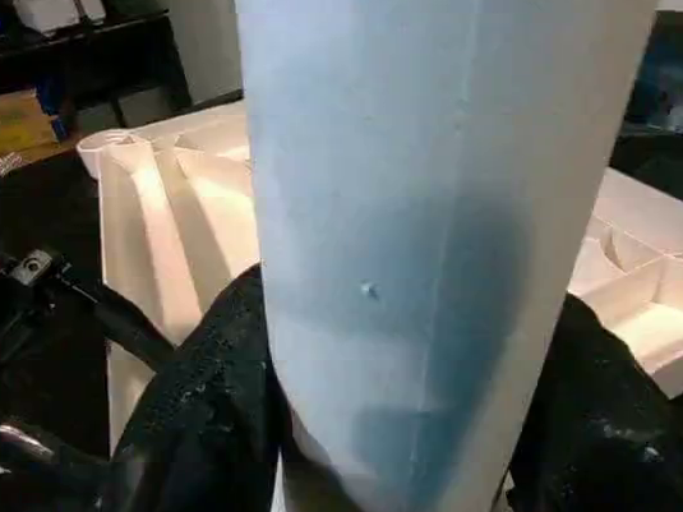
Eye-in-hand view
[request] Compute the depth of the leg at (437, 188) in camera coordinates.
(A) 9.6 cm (B) 5.0 cm
[reply] B
[request] What depth would a depth sensor at the camera report for the point at (446, 92)?
(A) 0.4 cm (B) 4.5 cm (C) 2.0 cm (D) 0.9 cm
[reply] B
[request] Seen from the camera, which is farther off, the point at (128, 346) or the point at (447, 95)?
(A) the point at (447, 95) (B) the point at (128, 346)
[reply] B
[request] The point at (240, 139) or the point at (142, 359): which one is nearer the camera?
(A) the point at (240, 139) (B) the point at (142, 359)
[reply] B
[request] Tell me the distance between the point at (142, 359) and the leg at (437, 188).
(A) 53.0 cm (B) 25.9 cm (C) 12.7 cm
[reply] B
[request] If you stretched a string from the point at (363, 68) straight to the point at (447, 95), how long would it be?
[reply] 0.8 cm
[request] What is the distance between the camera and the point at (95, 349)?
(A) 72.0 cm (B) 35.6 cm
[reply] B
[request] Is the point at (363, 68) in excess of 7 cm from the lens?
(A) No (B) Yes
[reply] A
